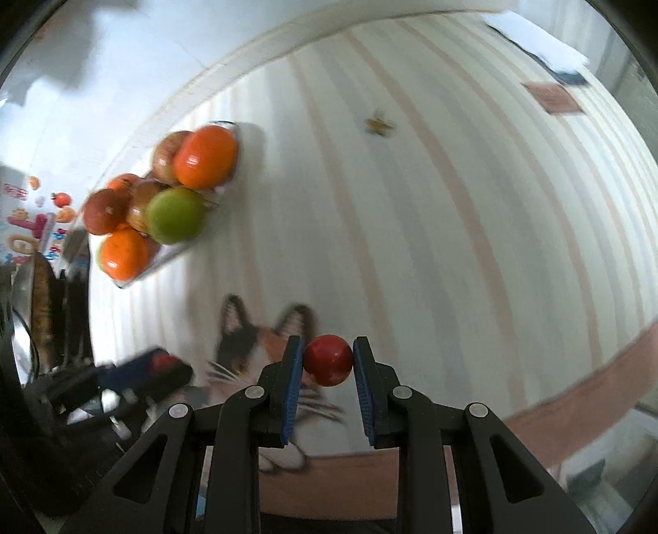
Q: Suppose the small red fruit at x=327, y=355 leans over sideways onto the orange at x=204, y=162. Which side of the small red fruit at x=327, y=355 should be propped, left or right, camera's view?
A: Left
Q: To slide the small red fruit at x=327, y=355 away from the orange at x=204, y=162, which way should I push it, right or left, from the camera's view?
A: Right
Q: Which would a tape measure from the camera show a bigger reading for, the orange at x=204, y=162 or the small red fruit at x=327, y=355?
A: The orange
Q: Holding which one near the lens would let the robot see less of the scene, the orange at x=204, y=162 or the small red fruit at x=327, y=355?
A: The orange
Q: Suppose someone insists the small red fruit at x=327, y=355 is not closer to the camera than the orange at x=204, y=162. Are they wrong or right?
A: Wrong
